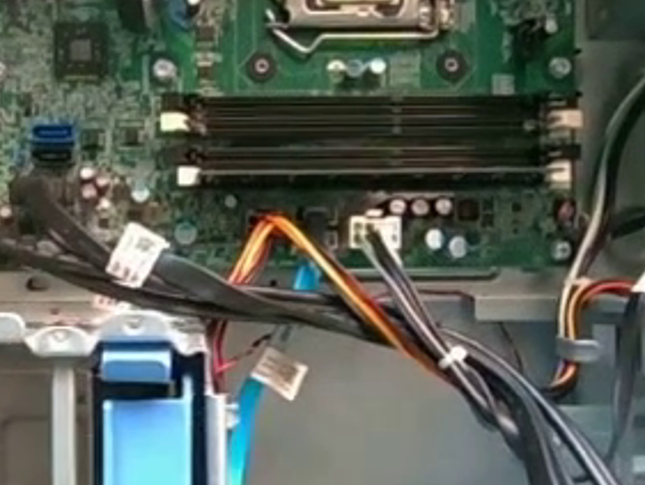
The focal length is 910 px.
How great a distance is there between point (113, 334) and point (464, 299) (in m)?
0.199

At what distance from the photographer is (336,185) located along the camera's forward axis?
1.171 feet

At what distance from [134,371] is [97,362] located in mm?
12

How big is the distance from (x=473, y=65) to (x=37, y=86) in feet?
0.563

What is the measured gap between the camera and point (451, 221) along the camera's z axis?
0.369m

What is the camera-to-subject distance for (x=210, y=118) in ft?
1.140

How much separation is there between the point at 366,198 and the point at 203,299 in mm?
93

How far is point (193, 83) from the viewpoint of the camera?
0.357 metres

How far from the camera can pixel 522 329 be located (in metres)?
0.384

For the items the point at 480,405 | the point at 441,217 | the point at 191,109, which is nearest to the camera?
the point at 480,405

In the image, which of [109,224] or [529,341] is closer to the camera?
[109,224]

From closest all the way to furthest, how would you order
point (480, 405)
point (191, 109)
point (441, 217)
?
point (480, 405)
point (191, 109)
point (441, 217)

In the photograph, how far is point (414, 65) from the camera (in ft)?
1.215

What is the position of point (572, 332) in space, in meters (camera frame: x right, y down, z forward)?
(0.091, 0.034, 0.351)

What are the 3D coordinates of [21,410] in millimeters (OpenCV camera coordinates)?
(-122, 68, 355)

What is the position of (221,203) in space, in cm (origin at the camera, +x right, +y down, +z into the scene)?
(-4.0, -1.5, 35.4)

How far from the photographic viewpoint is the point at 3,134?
0.343 metres

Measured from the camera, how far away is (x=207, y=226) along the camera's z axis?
35.4 cm

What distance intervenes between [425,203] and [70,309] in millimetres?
146

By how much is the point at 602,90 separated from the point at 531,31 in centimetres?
4.4

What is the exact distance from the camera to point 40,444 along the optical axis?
0.355 meters

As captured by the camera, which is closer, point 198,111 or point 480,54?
point 198,111

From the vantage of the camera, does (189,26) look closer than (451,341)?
No
